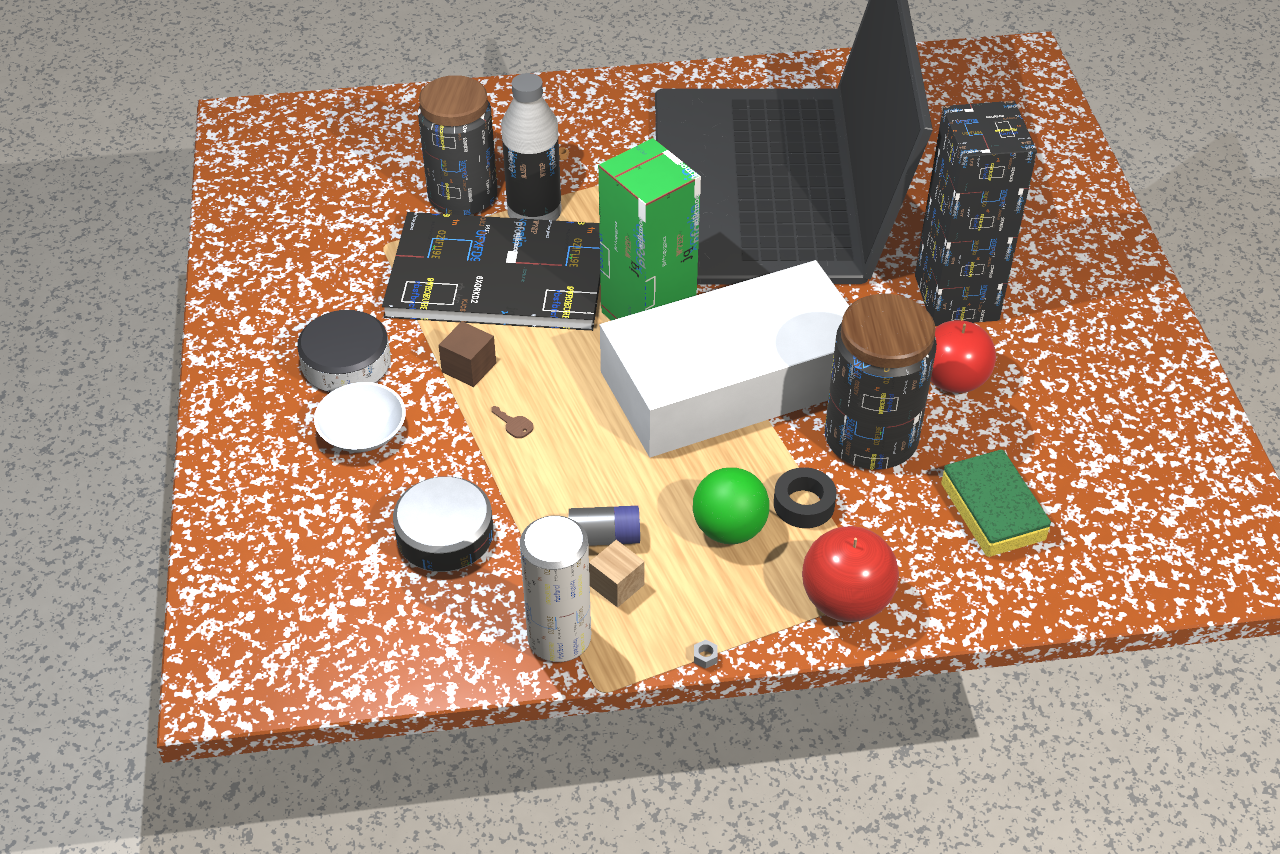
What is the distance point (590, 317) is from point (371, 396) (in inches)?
8.93

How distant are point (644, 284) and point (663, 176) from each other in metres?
0.106

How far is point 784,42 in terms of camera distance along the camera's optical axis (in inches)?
127.53

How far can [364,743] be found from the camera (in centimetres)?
220.5

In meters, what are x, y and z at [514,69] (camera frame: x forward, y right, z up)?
(3.181, -0.236, 0.671)

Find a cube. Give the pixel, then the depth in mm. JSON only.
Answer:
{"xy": [467, 354], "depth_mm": 1580}

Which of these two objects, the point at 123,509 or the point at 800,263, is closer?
the point at 800,263

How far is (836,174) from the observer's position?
5.884 ft

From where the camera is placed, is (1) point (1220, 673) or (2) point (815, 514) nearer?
(2) point (815, 514)

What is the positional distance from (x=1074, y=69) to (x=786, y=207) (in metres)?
1.634

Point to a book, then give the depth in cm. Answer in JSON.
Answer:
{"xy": [496, 271], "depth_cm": 168.8}

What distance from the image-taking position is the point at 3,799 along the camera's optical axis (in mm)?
2150

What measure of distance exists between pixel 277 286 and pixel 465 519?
1.288 feet

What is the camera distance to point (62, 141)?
3035 mm

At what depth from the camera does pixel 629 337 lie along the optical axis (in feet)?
5.105

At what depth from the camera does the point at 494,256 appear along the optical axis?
1703 millimetres

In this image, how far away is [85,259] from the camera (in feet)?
9.274

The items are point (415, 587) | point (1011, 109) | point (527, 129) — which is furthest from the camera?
point (527, 129)

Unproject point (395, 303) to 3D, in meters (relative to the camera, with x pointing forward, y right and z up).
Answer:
(1.657, -0.239, 0.121)
